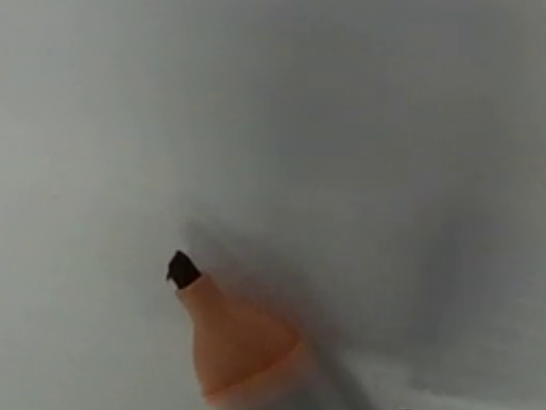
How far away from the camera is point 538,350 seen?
145 mm

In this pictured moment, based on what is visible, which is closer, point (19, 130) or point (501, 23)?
point (501, 23)

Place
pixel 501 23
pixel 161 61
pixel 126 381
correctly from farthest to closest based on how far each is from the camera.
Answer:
1. pixel 126 381
2. pixel 161 61
3. pixel 501 23

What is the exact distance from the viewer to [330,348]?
0.525ft

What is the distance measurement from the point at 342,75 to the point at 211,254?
44mm

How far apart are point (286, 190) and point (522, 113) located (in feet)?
0.14

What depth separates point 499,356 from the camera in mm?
148

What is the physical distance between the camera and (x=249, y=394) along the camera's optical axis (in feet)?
0.49

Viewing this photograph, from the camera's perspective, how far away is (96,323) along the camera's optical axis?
0.18 metres

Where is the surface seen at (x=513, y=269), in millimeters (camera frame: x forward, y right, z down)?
(141, 42, 11)

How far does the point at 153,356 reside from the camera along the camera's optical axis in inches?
6.91

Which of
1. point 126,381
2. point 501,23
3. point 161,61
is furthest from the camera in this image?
point 126,381

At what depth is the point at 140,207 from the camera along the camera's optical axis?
16.2 cm

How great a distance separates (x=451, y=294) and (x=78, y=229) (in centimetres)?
7.5

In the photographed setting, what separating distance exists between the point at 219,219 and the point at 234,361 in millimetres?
27

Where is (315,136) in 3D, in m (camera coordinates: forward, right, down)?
(0.145, 0.007, -0.012)

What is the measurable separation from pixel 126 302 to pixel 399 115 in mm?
71

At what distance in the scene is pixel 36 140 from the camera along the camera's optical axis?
16.4 centimetres

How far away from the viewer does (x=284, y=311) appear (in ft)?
0.52

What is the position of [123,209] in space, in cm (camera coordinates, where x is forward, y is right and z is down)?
(16.3, -2.8, 0.1)

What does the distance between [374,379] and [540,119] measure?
60 mm

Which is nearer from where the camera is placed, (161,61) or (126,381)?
(161,61)
